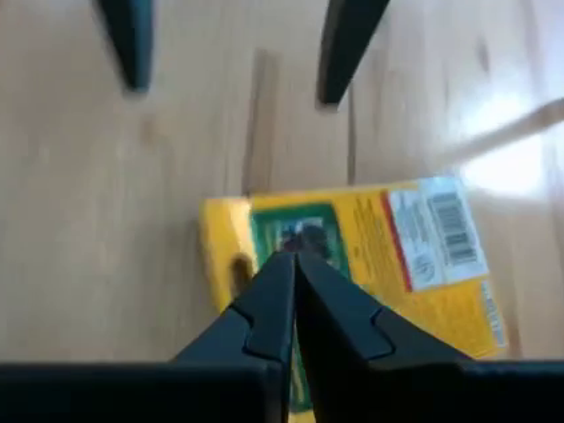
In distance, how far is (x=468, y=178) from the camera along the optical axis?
0.205 m

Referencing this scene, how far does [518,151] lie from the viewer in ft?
0.739

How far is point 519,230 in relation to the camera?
0.210 m

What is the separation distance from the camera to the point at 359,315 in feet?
0.240

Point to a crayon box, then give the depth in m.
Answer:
[371,264], 0.150 m

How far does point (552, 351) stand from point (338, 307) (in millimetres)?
172

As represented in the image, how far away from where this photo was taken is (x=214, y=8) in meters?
0.167

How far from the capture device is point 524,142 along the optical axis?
0.756ft

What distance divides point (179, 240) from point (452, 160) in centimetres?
13.3

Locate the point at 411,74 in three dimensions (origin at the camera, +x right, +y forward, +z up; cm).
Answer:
(6.1, 20.6, 6.5)

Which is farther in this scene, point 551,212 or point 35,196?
point 551,212

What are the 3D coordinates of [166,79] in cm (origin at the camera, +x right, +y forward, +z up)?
(-4.1, 15.0, 4.7)

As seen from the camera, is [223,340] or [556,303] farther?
[556,303]

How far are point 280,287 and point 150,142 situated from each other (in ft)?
0.271

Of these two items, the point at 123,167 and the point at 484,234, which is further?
the point at 484,234

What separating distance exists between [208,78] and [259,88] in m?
0.020

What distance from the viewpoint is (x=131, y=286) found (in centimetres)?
12.9

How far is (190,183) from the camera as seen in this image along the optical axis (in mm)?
145
